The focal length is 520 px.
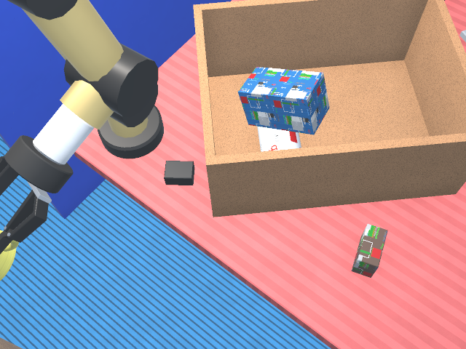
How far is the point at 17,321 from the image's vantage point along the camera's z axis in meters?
1.525

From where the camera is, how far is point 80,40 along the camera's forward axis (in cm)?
60.5

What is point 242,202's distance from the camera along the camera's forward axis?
2.627ft

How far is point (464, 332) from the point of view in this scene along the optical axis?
744 millimetres

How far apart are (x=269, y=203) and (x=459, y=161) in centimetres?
28.6

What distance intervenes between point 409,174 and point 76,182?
3.724 ft

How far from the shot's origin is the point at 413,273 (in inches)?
31.00

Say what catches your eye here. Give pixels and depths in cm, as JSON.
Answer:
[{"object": "block", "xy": [179, 173], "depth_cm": 85.0}]

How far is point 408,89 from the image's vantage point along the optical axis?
3.123 feet

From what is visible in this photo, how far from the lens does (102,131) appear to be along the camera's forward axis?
88.1cm

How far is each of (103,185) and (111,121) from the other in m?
0.932

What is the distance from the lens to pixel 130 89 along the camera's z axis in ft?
2.207

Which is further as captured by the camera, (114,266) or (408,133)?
(114,266)

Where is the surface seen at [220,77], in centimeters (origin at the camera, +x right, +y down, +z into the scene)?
(-2.4, -18.3, 97.4)

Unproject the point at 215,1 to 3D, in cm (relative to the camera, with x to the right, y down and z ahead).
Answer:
(-5.6, -56.9, 169.7)

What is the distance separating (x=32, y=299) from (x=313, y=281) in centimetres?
108.0

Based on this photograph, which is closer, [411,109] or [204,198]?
[204,198]
